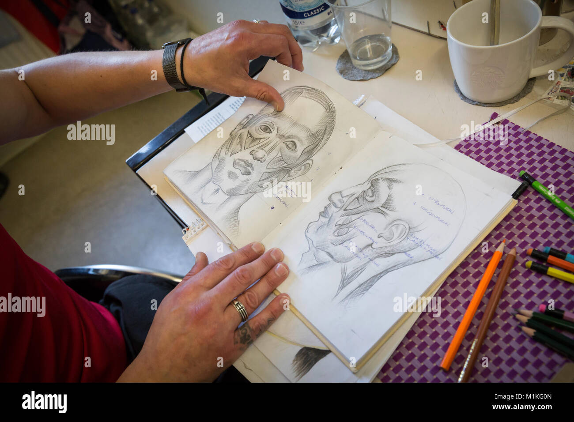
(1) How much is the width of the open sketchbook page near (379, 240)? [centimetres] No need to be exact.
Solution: 17cm
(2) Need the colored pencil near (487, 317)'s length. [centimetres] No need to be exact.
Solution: 15cm
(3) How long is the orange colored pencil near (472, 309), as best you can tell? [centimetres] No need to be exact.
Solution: 16cm
